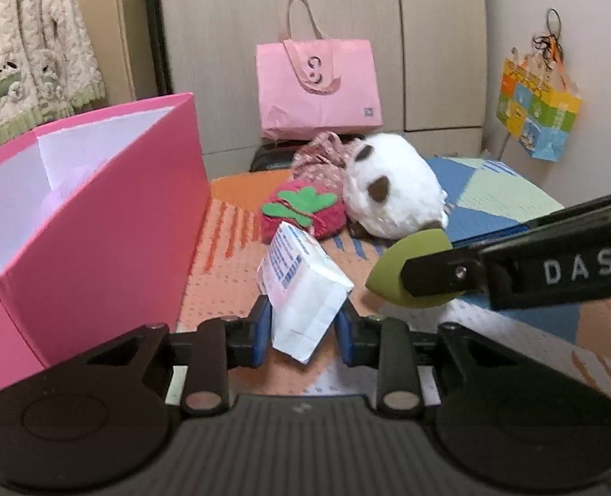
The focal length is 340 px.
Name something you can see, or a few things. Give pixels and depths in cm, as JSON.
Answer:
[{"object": "white tissue pack", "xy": [303, 293], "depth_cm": 13.3}, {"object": "open pink box", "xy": [70, 234], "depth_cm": 8.9}, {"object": "colourful bag", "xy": [536, 112], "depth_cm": 66.5}]

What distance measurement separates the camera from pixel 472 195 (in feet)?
1.003

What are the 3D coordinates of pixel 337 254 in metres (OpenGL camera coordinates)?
(0.023, -0.005, -0.246)

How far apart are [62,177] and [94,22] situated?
87.1cm

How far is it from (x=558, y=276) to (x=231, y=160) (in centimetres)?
100.4

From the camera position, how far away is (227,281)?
0.227 meters

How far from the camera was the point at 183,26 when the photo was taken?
74.6cm

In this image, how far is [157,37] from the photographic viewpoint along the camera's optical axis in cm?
74.5

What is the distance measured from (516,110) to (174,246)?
3.113 feet

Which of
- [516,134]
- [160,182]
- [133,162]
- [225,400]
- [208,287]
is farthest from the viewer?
[516,134]

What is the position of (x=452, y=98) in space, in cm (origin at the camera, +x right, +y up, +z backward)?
(50.7, 50.3, -99.7)

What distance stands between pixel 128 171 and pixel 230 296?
0.347 feet

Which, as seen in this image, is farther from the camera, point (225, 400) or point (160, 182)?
point (160, 182)

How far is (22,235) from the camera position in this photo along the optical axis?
257mm

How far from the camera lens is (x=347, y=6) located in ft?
2.588

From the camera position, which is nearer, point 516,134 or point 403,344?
point 403,344

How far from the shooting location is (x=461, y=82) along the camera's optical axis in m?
0.968

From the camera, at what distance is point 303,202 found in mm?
246
